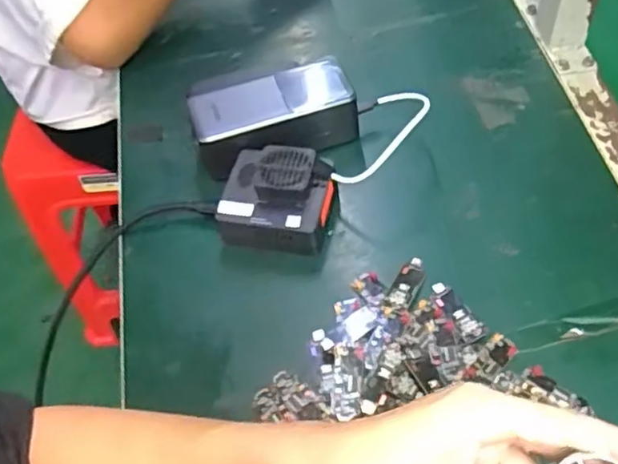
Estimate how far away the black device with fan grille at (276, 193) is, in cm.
47.8
